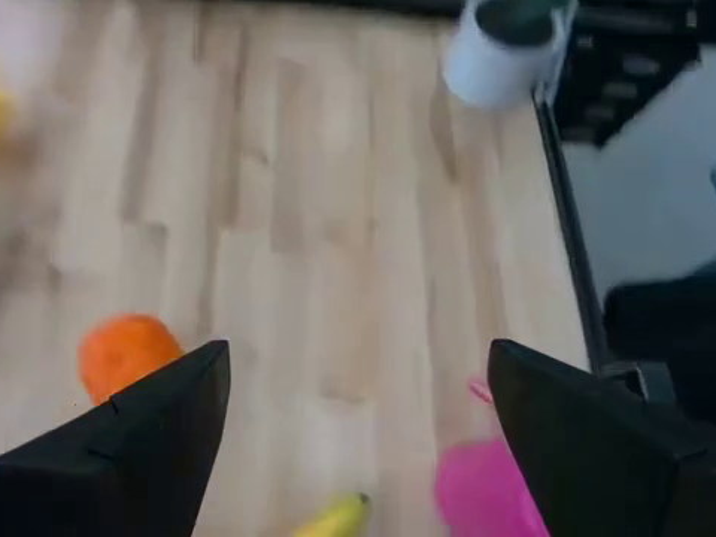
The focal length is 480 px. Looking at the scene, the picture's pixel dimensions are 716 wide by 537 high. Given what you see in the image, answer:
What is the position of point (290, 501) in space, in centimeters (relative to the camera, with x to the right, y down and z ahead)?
(-4.9, 16.6, 33.8)

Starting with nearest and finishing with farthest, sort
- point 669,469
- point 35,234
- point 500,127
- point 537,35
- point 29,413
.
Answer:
point 669,469 → point 29,413 → point 35,234 → point 537,35 → point 500,127

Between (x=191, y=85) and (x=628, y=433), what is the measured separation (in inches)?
19.10

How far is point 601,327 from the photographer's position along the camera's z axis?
0.438 m

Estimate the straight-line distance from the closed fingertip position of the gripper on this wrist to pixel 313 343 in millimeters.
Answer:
281

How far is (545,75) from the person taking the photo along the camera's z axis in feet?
1.691

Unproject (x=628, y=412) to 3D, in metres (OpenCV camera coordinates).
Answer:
(0.040, 0.021, 0.074)

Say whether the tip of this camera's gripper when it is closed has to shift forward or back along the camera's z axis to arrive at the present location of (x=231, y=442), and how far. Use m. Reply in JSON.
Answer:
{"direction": "forward", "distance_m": 0.235}

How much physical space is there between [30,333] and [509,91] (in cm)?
48.4

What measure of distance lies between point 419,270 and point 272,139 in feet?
0.609

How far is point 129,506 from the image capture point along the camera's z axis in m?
0.059

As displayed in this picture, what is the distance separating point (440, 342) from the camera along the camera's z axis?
40.7 cm

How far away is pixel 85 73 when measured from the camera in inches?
17.51

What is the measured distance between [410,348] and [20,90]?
0.427m

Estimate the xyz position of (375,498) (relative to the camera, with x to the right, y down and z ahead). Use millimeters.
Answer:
(12, 167, 350)

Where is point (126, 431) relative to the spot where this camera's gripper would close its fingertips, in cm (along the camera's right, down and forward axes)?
(-3.2, 0.2, -4.8)

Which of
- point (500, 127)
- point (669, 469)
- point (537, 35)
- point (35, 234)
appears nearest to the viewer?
point (669, 469)

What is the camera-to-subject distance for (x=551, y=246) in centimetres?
46.4

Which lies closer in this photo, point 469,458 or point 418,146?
point 469,458

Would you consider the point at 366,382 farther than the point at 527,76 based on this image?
No

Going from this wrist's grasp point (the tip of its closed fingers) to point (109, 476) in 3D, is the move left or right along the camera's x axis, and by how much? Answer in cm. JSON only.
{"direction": "left", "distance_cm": 3.0}

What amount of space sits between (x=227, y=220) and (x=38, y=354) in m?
0.180

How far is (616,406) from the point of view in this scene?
0.075 meters

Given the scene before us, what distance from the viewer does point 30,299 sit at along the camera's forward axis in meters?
0.356

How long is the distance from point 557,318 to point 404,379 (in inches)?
5.93

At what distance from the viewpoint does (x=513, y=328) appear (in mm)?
424

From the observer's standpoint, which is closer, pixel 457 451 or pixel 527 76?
pixel 457 451
